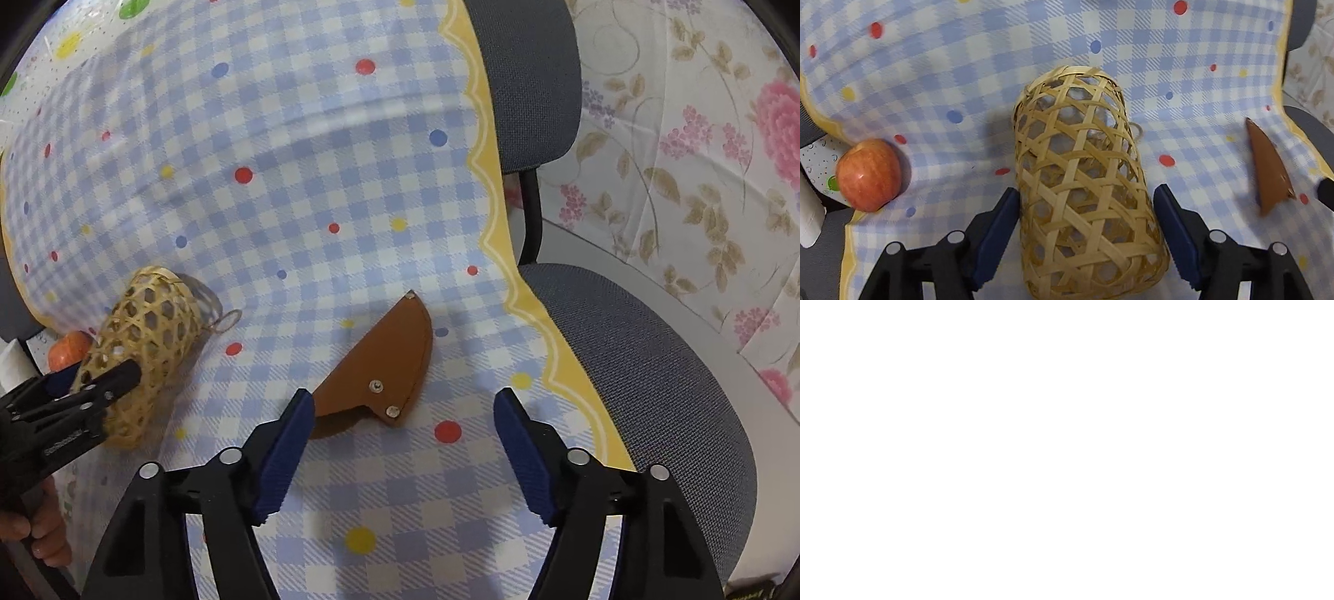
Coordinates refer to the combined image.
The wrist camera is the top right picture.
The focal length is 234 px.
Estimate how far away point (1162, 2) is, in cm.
17.1
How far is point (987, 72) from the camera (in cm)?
15.8
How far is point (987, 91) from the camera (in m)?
0.168
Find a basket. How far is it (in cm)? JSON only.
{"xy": [1087, 187], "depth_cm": 9.5}
